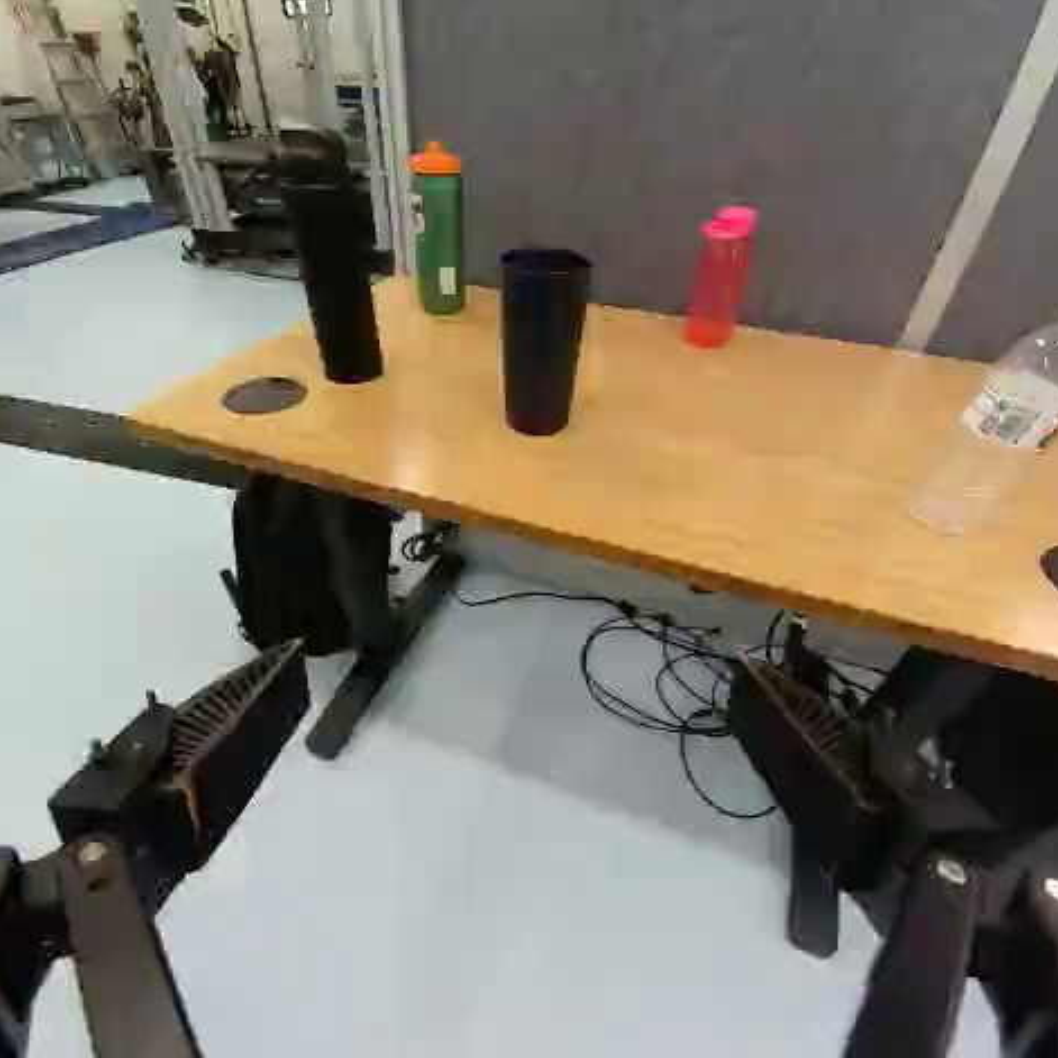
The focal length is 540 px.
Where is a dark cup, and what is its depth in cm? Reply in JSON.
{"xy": [544, 281], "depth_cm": 46.6}
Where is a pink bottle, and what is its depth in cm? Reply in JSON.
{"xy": [728, 232], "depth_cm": 67.3}
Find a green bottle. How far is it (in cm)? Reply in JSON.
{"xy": [439, 169], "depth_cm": 71.4}
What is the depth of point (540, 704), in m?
1.054
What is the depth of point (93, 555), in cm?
137.9
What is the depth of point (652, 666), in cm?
112.4
